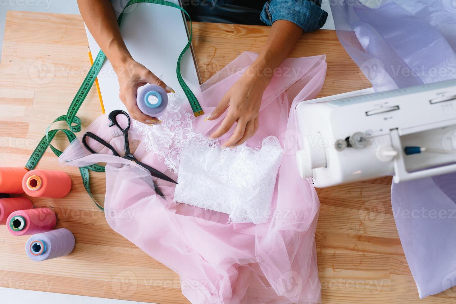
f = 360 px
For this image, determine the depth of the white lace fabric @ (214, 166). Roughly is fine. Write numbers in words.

sixty-eight centimetres

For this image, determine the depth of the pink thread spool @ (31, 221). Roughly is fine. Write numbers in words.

sixty-four centimetres

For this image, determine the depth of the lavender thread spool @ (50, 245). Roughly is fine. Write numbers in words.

sixty-two centimetres

